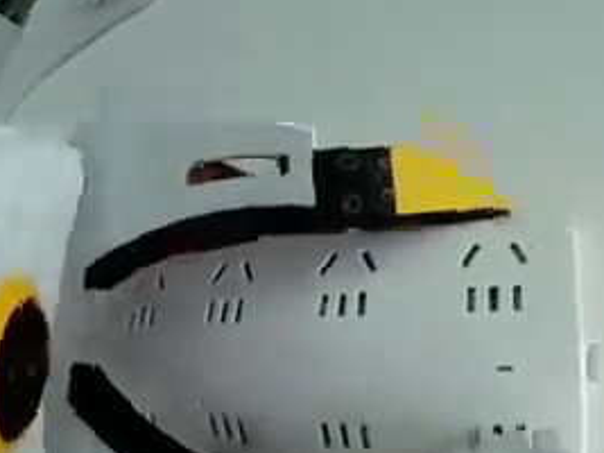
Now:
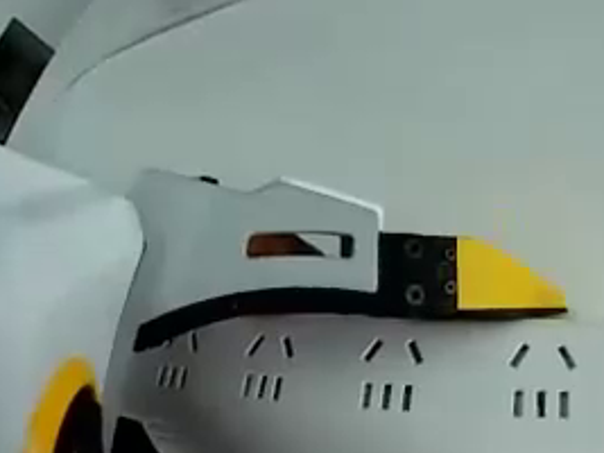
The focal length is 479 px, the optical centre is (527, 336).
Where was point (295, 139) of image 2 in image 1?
[224, 91]
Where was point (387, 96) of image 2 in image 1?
[305, 30]
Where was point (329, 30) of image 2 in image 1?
out of view
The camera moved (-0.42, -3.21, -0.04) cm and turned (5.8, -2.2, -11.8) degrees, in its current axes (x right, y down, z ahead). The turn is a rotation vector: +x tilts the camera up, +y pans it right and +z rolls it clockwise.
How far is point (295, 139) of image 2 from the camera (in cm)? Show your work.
Match in image 1: (224, 91)
Lens distortion: too large to triangulate
Estimated depth ≈ 18.2 cm
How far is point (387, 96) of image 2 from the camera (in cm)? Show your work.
Match in image 1: (305, 30)
Lens distortion: too large to triangulate
Estimated depth ≈ 18.2 cm
